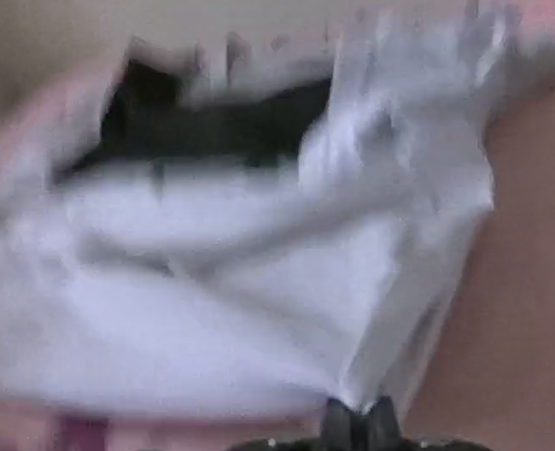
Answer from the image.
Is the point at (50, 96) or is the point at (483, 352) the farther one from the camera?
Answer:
point at (50, 96)
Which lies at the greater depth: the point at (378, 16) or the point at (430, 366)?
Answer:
point at (378, 16)
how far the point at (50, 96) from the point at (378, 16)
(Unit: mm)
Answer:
481
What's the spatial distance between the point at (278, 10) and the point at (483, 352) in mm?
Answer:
465
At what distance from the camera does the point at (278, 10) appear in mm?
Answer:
600
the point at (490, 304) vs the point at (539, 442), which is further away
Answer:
point at (490, 304)
